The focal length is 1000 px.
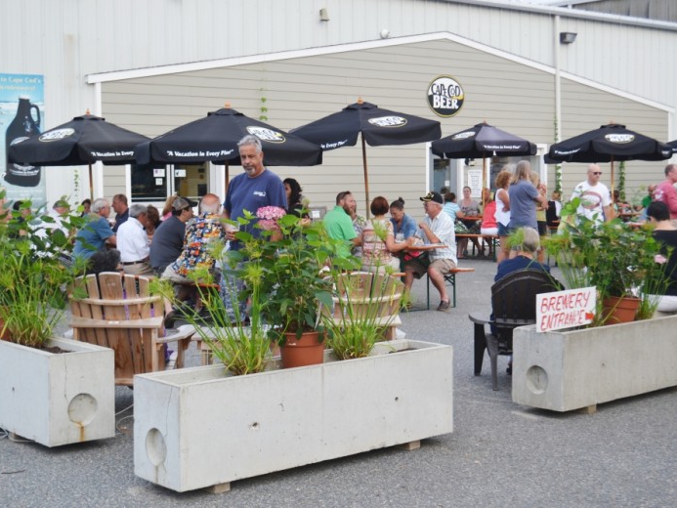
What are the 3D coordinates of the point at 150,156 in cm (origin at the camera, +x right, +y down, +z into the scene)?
(-202, -104, 1078)

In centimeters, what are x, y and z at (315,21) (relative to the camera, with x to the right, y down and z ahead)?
(-43, -422, 1824)

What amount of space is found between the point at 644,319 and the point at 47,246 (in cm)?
407

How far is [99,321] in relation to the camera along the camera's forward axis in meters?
6.50

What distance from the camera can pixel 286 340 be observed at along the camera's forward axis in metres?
5.27

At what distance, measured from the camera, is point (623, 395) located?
22.2ft

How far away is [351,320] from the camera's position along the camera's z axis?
221 inches

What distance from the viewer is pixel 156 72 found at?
1627 cm

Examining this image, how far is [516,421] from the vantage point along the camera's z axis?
20.8 ft

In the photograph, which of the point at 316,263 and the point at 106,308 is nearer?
the point at 316,263

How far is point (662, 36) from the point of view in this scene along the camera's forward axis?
24488mm

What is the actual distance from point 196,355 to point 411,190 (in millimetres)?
11858

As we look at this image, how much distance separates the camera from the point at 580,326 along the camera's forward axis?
6.72 m

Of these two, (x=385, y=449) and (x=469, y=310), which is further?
(x=469, y=310)

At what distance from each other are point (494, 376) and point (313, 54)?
1198 cm

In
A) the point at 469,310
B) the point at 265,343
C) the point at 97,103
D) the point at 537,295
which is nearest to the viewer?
the point at 265,343

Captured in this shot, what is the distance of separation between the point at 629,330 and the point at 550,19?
654 inches

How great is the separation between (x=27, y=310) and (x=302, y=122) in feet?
40.6

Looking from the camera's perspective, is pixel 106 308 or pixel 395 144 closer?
pixel 106 308

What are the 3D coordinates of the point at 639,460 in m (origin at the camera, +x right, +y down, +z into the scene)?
(1.65, 1.13, 5.50)

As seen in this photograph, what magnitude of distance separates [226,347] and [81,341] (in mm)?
1665

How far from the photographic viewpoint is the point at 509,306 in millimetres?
7166

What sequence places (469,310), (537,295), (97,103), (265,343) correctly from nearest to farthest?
1. (265,343)
2. (537,295)
3. (469,310)
4. (97,103)
